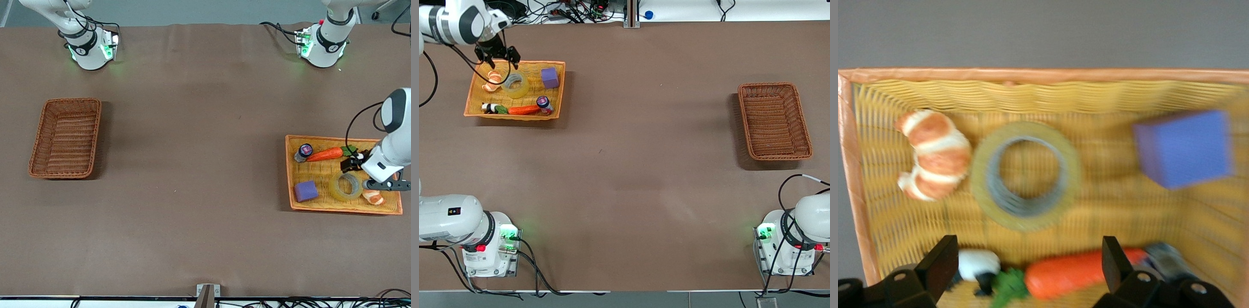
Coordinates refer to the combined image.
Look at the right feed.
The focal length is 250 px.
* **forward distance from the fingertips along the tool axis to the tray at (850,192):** 7.8 cm
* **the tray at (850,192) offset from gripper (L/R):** 18.0 cm left
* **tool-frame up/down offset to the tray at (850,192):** 2.0 cm up
